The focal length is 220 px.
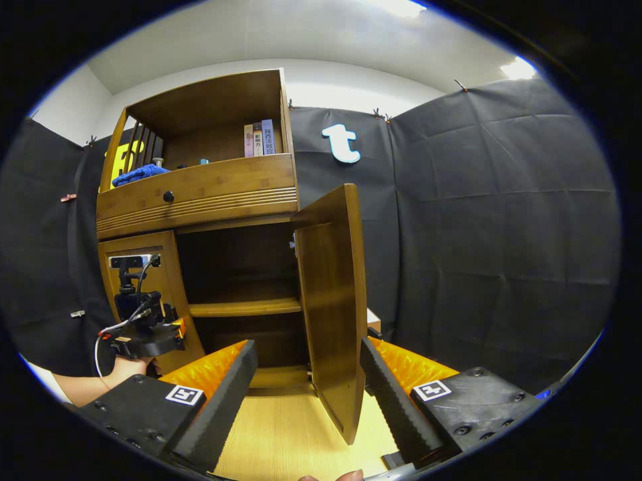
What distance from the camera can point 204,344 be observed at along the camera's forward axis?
43.8 centimetres

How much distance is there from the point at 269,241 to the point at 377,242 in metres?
0.588

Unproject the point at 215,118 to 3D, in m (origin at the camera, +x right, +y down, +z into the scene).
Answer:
(-0.432, -0.593, 0.681)

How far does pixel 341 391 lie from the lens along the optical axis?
0.790ft

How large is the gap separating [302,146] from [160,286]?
0.973 metres

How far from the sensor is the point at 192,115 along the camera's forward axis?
23.71 inches

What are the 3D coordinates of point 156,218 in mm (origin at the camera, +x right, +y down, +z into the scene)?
(-376, -62, 381)

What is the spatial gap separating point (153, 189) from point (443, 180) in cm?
113.6

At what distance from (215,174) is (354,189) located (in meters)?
0.371

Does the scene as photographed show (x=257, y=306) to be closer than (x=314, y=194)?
Yes

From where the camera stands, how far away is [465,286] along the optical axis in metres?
0.788

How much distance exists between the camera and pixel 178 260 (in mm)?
404

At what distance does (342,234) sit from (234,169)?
0.354 metres

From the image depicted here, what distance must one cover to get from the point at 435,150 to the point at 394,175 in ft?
1.053

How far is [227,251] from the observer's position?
0.785 m

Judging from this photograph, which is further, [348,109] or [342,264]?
[348,109]

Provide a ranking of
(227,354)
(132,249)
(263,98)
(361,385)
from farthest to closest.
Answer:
1. (263,98)
2. (132,249)
3. (361,385)
4. (227,354)

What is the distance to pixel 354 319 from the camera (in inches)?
7.38

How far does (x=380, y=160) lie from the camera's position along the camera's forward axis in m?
1.146

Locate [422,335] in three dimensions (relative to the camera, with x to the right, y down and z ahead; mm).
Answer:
(568, 579, 963)

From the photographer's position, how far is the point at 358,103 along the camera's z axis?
1.154 m

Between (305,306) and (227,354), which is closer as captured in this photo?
(227,354)

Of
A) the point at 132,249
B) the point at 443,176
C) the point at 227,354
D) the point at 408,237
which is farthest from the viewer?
the point at 408,237
